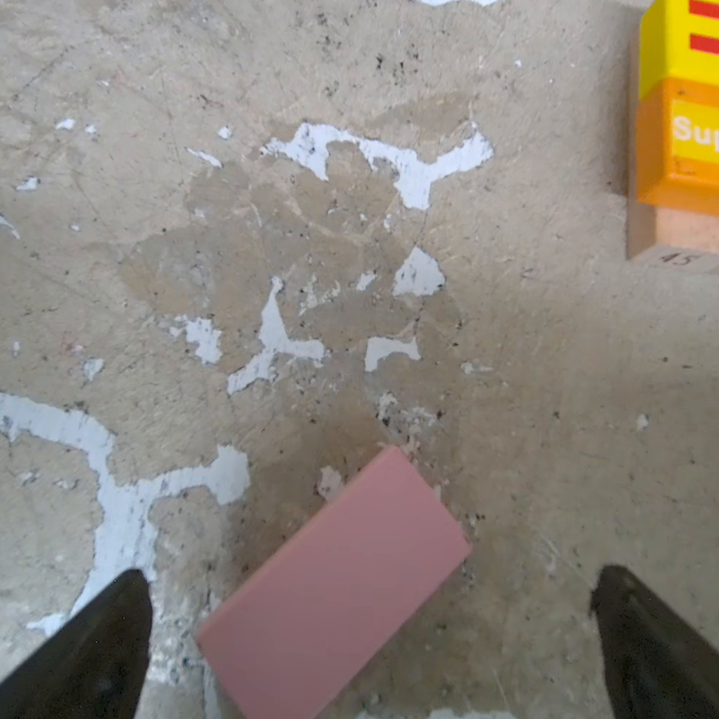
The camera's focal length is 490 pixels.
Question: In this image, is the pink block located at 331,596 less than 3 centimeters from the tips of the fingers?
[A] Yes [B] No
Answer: [A]

